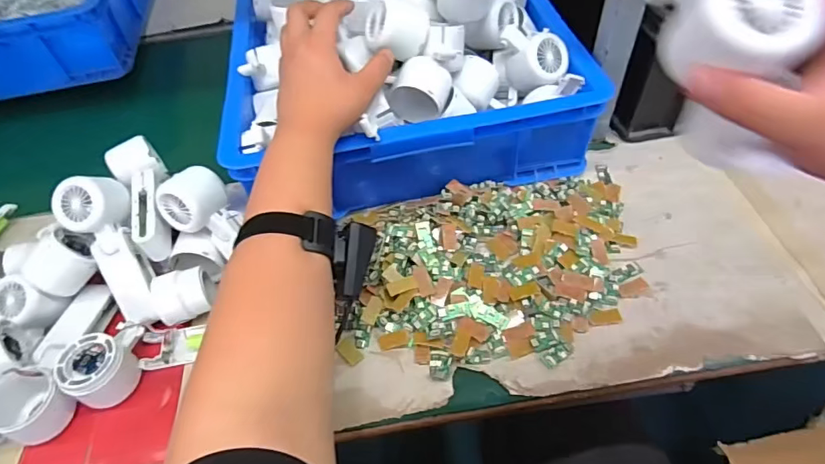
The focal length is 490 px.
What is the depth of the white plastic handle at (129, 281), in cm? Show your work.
Endpoints: (103, 229), (153, 324)
True size ≈ 11.2 cm
Apparent size = sqrt((153 - 103)^2 + (324 - 229)^2) = 107 px
Depth = focal length * true size / apparent size = 490 * 11.2 / 107 = 51.3 cm
